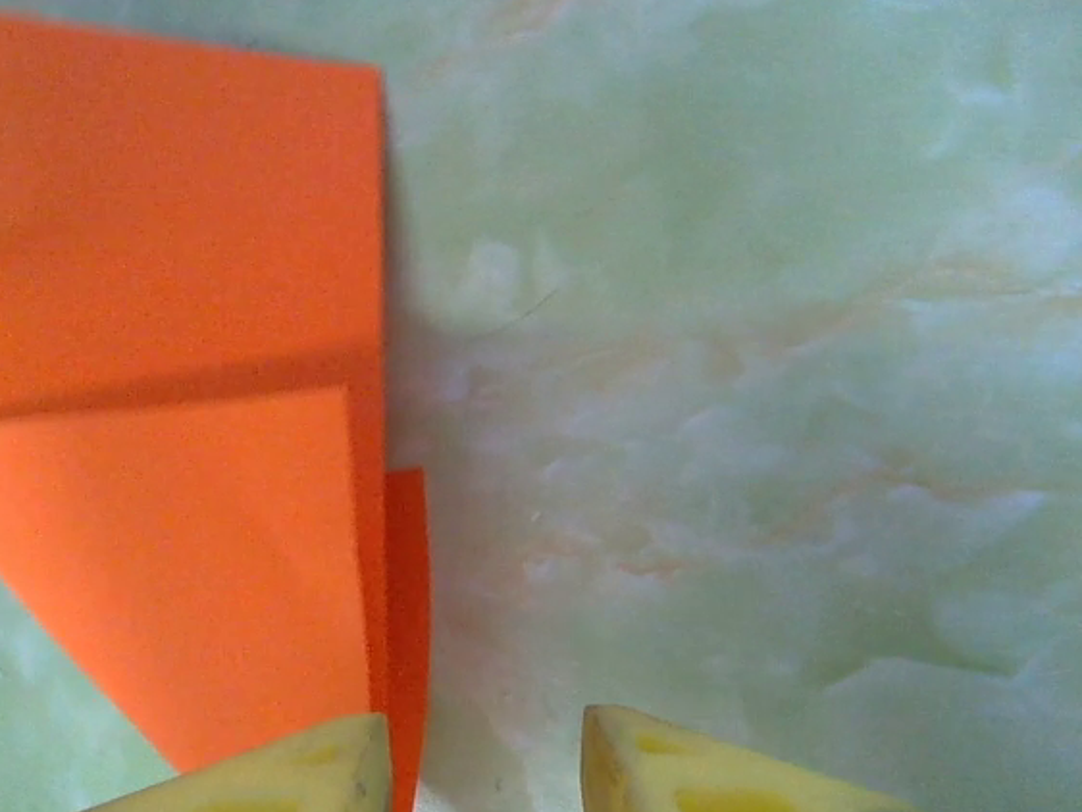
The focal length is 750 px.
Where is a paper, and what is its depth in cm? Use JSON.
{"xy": [133, 403], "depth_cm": 15.0}
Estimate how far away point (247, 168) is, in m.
0.173
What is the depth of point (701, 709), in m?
0.133
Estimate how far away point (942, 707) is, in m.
0.117
